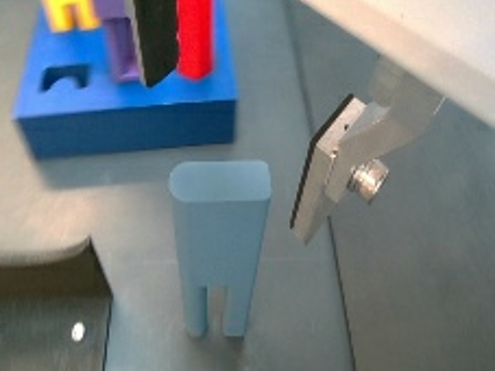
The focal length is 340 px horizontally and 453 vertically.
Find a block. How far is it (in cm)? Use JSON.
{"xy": [221, 210], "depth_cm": 17.5}
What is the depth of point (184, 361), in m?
0.28
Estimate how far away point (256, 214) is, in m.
0.18
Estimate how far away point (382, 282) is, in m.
0.28
